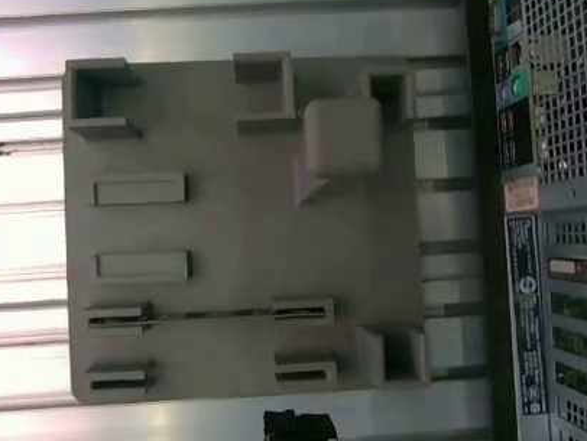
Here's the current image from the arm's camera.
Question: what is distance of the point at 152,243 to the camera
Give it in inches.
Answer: 13.5 in

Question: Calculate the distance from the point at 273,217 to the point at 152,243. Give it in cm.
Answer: 7.5 cm

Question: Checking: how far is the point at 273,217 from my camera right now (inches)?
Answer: 13.8 in

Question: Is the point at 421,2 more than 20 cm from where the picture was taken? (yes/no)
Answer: Yes

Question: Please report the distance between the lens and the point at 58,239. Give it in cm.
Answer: 34.7 cm

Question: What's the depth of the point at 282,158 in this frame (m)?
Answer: 0.353 m

